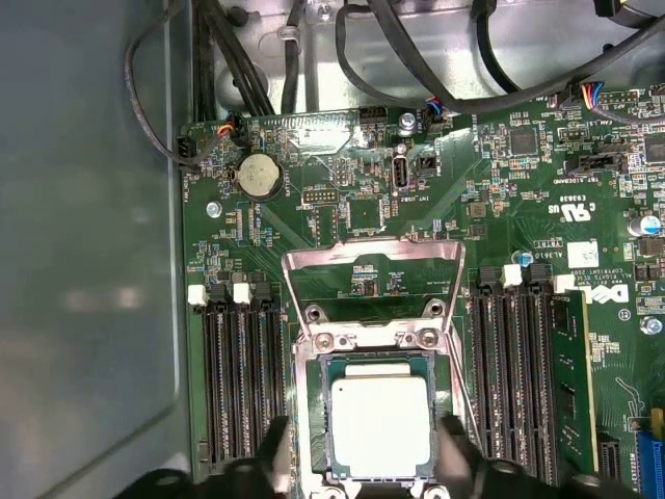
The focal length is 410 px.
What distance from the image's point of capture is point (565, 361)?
16.5cm

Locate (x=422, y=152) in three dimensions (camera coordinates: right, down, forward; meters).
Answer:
(0.042, -0.048, 0.191)

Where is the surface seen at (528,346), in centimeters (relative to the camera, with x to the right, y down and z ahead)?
(8.7, 4.0, 17.9)

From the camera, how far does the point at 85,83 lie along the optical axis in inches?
5.45

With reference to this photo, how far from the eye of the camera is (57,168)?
0.405 ft

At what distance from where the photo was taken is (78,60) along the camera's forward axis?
0.445ft

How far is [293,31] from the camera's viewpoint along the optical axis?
0.685ft

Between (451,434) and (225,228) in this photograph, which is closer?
(451,434)

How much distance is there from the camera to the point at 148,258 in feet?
0.57

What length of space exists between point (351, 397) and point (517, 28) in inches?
7.68

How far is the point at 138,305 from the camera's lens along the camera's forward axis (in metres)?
0.16

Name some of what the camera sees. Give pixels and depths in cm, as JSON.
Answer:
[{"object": "round silver coin battery", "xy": [258, 177], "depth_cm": 19.1}, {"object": "small flat square cpu", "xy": [379, 426], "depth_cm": 18.0}, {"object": "thin square silver cpu cover", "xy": [374, 251], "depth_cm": 19.0}]

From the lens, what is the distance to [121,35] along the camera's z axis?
0.524 feet

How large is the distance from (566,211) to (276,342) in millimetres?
144

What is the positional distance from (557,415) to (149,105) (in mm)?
222

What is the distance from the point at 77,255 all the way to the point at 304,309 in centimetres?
9.6

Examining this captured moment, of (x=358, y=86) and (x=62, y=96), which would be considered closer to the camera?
(x=62, y=96)

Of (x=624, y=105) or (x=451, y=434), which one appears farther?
(x=624, y=105)
